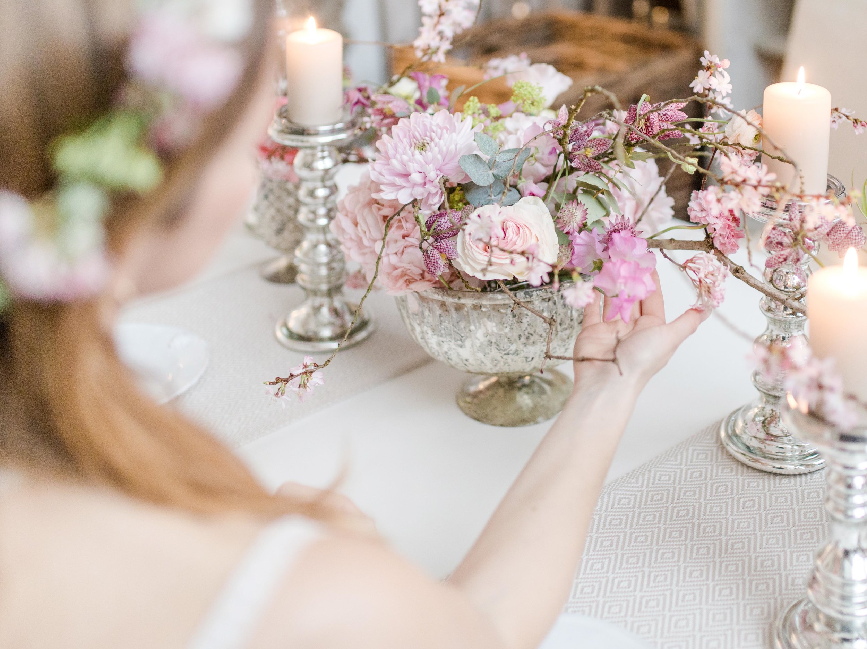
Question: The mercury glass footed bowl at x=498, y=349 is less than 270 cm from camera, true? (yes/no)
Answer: Yes.

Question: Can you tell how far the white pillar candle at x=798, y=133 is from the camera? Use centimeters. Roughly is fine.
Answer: Around 120 cm.

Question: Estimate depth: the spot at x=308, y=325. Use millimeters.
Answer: Around 1590 mm.

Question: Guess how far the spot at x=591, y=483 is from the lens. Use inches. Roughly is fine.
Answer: Around 44 in.

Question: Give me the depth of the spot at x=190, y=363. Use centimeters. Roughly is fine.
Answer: Around 153 cm.

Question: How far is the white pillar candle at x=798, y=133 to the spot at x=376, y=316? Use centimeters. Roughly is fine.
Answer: Around 63 cm.

